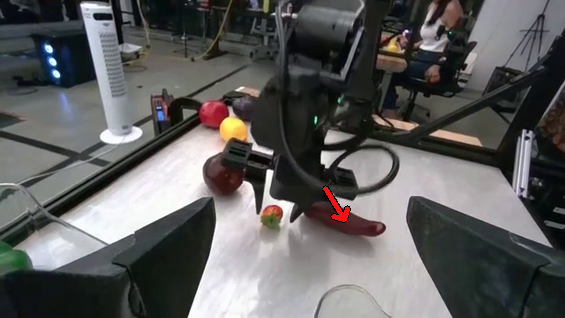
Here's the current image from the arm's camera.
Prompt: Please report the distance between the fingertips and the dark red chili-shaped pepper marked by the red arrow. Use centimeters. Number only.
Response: 32.7

